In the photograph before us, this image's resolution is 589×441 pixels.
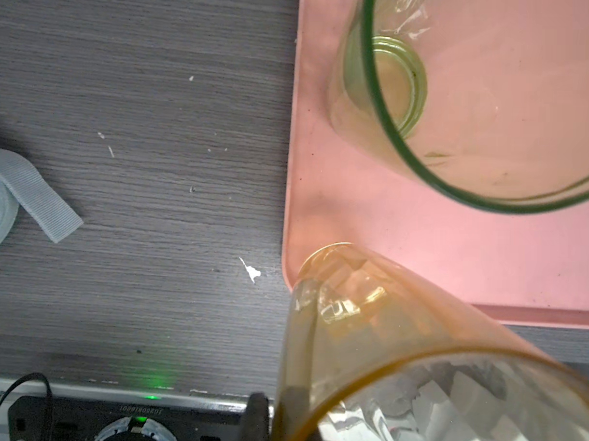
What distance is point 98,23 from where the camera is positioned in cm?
19.2

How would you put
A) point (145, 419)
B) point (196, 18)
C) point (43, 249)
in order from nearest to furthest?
point (196, 18) < point (43, 249) < point (145, 419)

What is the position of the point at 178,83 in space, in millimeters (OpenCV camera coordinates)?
(-74, -81, 203)

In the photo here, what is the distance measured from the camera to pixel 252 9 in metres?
0.198

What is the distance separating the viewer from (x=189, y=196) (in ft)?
0.715

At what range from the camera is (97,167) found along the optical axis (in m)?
0.209

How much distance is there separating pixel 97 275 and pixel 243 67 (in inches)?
6.69

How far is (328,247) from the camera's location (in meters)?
0.230

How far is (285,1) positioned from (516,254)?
0.740 ft

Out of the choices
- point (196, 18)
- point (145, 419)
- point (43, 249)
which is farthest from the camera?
point (145, 419)

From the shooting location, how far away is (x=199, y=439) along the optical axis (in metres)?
0.247

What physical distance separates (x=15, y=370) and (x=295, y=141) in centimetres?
26.9

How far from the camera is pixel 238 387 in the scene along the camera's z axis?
252 millimetres

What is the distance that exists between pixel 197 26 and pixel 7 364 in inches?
10.71

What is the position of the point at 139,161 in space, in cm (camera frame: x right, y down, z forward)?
(-10.4, -3.7, 21.1)

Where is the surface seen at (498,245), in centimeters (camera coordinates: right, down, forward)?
(14.4, 1.7, 24.0)

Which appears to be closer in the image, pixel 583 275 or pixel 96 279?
pixel 96 279

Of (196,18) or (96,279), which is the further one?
(96,279)

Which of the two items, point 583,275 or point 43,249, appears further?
point 583,275

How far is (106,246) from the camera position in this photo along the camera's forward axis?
22.1 cm

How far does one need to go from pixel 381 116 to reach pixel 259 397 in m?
0.078

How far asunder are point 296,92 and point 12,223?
19.9 cm

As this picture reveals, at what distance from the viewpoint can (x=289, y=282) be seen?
23.1 cm
